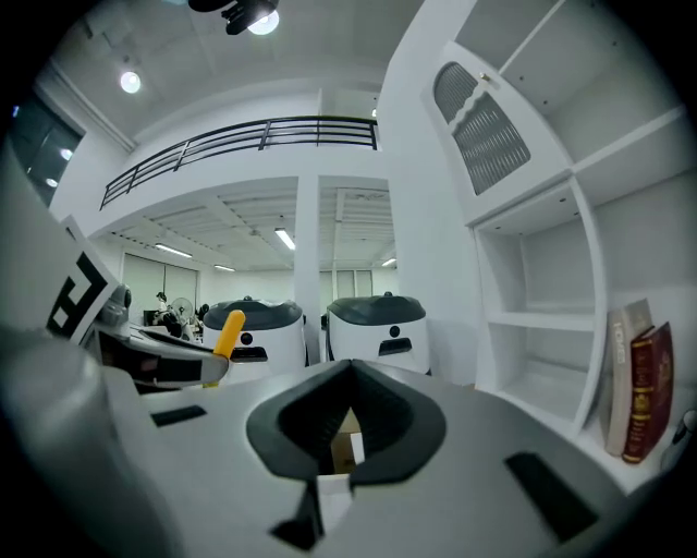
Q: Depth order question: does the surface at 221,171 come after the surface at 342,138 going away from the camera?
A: no
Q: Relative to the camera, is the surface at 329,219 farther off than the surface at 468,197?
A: yes
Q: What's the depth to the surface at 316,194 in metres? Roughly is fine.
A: 1.6 m
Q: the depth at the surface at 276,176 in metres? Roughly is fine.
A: 1.6 m
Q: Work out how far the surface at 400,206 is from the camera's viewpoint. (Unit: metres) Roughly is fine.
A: 1.5 m
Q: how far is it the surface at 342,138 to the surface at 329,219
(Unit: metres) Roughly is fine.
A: 1.5 m
